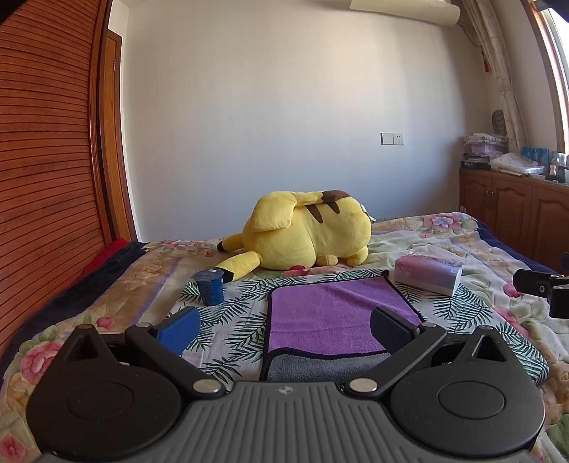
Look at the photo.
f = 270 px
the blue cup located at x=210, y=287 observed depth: 53 cm
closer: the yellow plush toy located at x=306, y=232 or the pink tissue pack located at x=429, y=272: the pink tissue pack
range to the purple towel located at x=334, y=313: 48 cm
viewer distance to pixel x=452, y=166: 163 cm
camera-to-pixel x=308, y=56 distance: 143 cm
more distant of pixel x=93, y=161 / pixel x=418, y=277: pixel x=93, y=161
